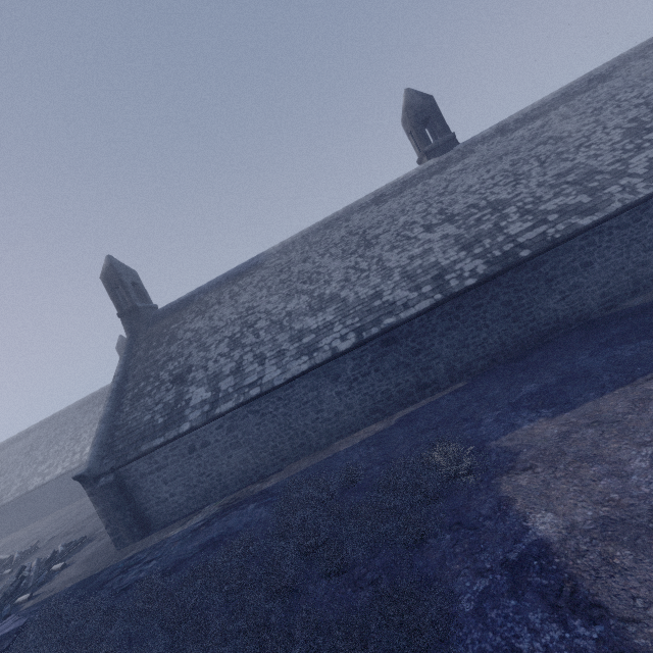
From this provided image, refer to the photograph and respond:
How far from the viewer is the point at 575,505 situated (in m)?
4.73

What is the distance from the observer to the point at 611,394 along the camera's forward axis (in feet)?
22.1

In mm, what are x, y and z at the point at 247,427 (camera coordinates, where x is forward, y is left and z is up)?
(12102, 2931, -3725)

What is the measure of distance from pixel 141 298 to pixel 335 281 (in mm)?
12424

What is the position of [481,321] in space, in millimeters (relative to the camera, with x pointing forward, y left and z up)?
(11281, -5341, 159)

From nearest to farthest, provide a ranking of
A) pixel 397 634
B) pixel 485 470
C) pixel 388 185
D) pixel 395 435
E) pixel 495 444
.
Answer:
pixel 397 634
pixel 485 470
pixel 495 444
pixel 395 435
pixel 388 185

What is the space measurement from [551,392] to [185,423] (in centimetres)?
1184

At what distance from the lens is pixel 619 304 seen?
1091 centimetres

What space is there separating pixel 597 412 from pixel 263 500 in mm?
9008

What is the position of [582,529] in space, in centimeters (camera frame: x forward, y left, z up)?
(436, -341, -270)

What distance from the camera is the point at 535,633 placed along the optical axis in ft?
11.6

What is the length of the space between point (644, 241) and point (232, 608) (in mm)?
15287

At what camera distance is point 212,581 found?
6773 mm

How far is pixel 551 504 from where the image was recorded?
4949 mm

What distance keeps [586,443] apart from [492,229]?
29.0 feet

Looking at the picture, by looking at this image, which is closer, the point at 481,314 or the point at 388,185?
the point at 481,314

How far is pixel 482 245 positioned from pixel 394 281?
11.1ft

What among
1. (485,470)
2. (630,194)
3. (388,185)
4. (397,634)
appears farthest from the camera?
(388,185)

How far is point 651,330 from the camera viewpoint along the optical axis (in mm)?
8383

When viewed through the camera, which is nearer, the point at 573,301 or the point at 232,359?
the point at 573,301

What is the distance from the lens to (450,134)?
17188 mm

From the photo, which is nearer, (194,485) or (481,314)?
(481,314)

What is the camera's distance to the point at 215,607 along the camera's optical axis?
594 centimetres
